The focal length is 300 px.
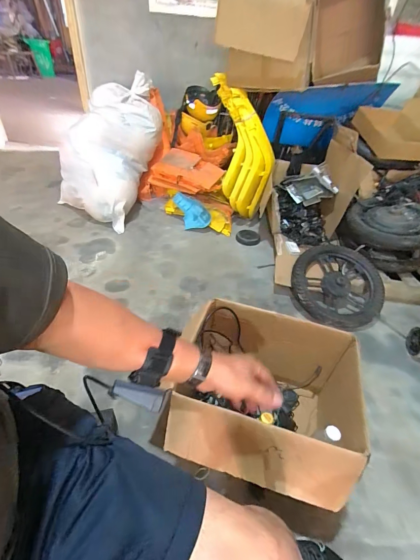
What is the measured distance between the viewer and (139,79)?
175.6cm

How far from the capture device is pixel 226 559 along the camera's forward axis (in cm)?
29.6

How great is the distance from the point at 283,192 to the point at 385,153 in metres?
0.498

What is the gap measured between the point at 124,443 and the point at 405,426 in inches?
33.24

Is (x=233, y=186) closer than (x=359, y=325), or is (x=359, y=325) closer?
(x=359, y=325)

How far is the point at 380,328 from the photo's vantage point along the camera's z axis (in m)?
1.191

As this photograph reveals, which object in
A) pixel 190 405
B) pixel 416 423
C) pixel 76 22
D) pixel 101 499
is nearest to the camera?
pixel 101 499

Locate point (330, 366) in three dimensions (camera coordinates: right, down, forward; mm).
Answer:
(341, 246, 833)

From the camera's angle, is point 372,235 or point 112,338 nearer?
point 112,338

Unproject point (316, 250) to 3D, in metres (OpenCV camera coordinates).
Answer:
(0.472, -0.129, 1.305)

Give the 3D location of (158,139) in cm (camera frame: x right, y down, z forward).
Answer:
(-28.2, -77.0, 161.3)

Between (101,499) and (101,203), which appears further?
(101,203)

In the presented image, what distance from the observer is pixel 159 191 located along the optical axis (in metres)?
1.774

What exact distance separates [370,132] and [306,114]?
420 millimetres

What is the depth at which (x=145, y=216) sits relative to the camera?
1.815m

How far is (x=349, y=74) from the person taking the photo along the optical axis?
1391mm

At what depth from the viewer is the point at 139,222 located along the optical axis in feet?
5.765

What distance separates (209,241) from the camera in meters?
1.634

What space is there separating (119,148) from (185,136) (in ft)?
1.292

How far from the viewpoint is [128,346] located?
36.6 cm

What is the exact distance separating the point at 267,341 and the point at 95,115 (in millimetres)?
1462

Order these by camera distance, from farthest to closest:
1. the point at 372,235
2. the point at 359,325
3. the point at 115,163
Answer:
the point at 115,163 → the point at 372,235 → the point at 359,325

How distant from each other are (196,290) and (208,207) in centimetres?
56.8
